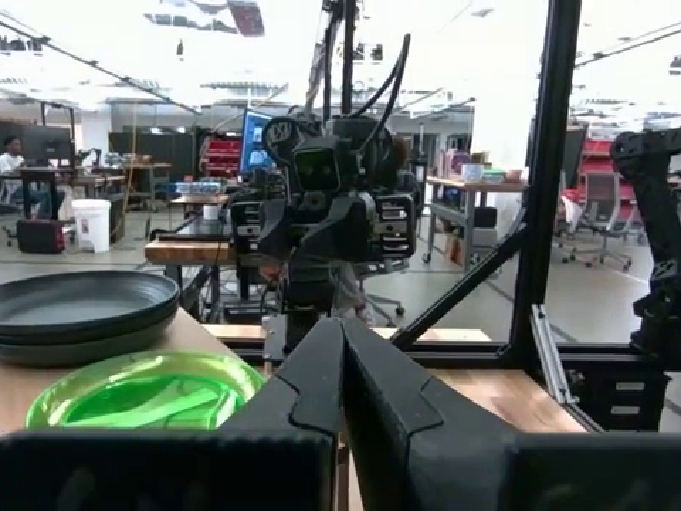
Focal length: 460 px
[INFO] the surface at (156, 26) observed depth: 4.748 m
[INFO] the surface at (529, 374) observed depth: 0.770 m
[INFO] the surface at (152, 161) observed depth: 5.177 m
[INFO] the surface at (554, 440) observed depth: 0.037 m
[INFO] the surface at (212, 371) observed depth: 0.365 m
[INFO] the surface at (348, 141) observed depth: 0.443 m
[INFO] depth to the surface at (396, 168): 0.484 m
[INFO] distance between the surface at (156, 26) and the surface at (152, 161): 1.437 m
